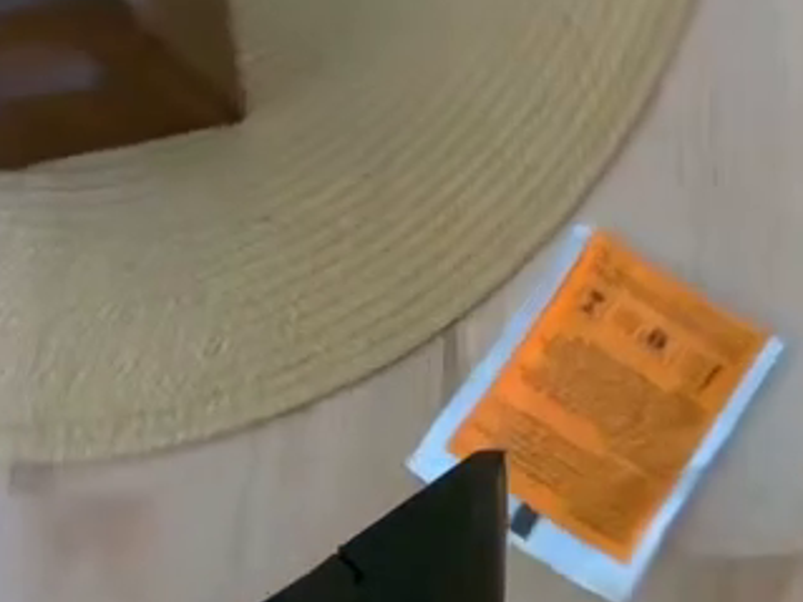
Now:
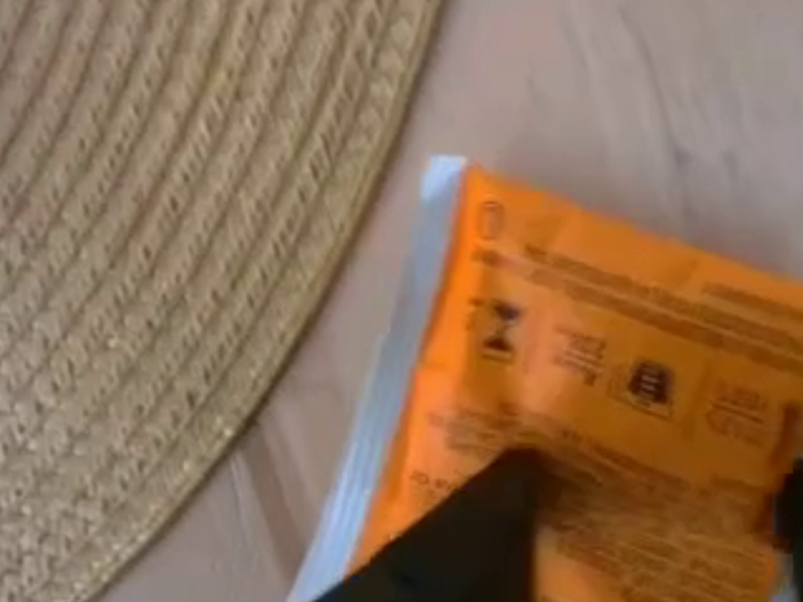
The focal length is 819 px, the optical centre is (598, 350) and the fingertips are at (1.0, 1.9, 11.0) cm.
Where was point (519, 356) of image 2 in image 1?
[595, 316]
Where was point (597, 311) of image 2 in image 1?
[640, 304]
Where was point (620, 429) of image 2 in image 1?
[635, 357]
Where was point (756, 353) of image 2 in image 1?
[707, 340]
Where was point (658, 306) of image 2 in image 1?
[668, 309]
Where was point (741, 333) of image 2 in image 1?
[703, 329]
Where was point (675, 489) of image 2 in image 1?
[654, 391]
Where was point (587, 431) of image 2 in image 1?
[618, 355]
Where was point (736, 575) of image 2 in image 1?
[667, 453]
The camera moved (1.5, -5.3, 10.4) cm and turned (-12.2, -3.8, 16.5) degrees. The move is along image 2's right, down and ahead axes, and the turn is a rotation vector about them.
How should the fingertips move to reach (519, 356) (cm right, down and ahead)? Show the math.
In image 1: (595, 316)
Lens distortion: small
Without the rotation = (595, 316) rotated by (12.2, 3.8, -16.5) degrees = (614, 134)
Parallax in y = 134 - 356 = -222 px
Pixels from centre = 134 - 350 = -216 px
Depth = (focal length * move down - pixels from centre * move ahead) / parallax = (819 * (-5.3) - (-216) * 10.4) / (-222) = (-4340.7 - (-2246.4)) / (-222) = -2094.3 / (-222) = 9.4 cm
Right of the camera = (x - centre x) * depth / focal length = (519 - 598) * 9.4 / 819 = -0.9 cm
Down from the camera = (y - centre y) * depth / focal length = (356 - 350) * 9.4 / 819 = 0.1 cm
From the fingertips = (right, down, depth) - fingertips = (-0.9, 0.1, 9.4) - (1.0, 1.9, 11.0) = (-1.9, -1.8, -1.6) cm
Is that point where the fingertips would close? no
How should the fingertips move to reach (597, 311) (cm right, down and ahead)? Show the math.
In image 1: (640, 304)
Lens distortion: small
Without the rotation = (640, 304) rotated by (12.2, 3.8, -16.5) degrees = (656, 107)
Parallax in y = 107 - 311 = -204 px
Pixels from centre = 107 - 350 = -243 px
Depth = (focal length * move down - pixels from centre * move ahead) / parallax = (819 * (-5.3) - (-243) * 10.4) / (-204) = (-4340.7 - (-2527.2)) / (-204) = -1813.5 / (-204) = 8.9 cm
Right of the camera = (x - centre x) * depth / focal length = (597 - 598) * 8.9 / 819 = 0.0 cm
Down from the camera = (y - centre y) * depth / focal length = (311 - 350) * 8.9 / 819 = -0.4 cm
From the fingertips = (right, down, depth) - fingertips = (0.0, -0.4, 8.9) - (1.0, 1.9, 11.0) = (-1.0, -2.3, -2.1) cm
Is that point where the fingertips would close? no
